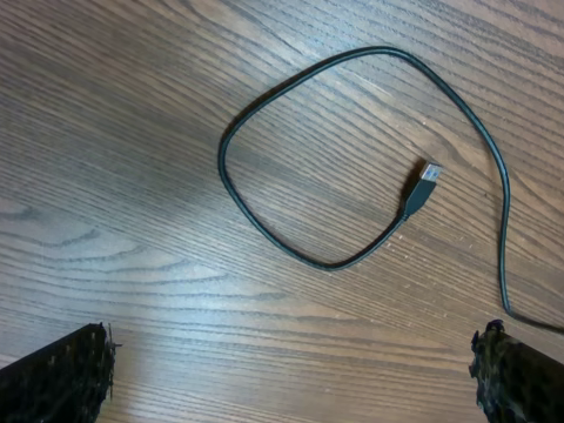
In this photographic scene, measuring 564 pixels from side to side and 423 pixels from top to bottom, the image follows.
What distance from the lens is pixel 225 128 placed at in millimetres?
241

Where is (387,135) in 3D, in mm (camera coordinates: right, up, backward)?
(72, 52, -258)

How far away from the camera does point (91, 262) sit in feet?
0.869

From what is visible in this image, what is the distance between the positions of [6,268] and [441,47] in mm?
318

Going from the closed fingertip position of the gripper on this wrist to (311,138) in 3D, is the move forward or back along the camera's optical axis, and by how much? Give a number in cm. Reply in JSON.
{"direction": "forward", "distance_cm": 15.6}

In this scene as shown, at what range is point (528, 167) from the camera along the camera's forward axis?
0.930ft

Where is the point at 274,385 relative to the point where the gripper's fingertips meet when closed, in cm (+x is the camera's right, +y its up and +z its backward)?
(-1.0, -12.0, -24.1)

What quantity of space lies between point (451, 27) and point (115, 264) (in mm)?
271

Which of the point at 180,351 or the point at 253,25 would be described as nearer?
the point at 253,25

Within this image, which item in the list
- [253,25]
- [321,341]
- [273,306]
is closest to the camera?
[253,25]

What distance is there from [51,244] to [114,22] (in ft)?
0.478

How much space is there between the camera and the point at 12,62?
0.211m

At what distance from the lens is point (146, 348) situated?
300mm

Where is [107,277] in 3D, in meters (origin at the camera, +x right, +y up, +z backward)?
(-0.121, -0.046, -0.271)

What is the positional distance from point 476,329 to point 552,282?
8.2cm

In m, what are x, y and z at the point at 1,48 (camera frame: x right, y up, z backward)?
(-0.149, 0.087, -0.208)

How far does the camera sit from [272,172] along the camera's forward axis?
257 mm

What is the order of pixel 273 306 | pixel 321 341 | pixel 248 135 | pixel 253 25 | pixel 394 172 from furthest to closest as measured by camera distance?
pixel 321 341 > pixel 273 306 > pixel 394 172 > pixel 248 135 > pixel 253 25

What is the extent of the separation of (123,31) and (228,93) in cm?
6.4

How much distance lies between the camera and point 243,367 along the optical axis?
322 millimetres

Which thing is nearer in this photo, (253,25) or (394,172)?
(253,25)

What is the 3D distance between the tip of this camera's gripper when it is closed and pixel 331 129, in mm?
181

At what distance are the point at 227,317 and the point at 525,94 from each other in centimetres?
27.4

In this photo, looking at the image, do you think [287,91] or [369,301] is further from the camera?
[369,301]

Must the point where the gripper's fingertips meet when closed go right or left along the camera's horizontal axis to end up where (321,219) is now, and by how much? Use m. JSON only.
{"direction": "right", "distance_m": 0.026}

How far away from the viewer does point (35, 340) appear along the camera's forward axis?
0.927ft

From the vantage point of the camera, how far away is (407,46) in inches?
9.29
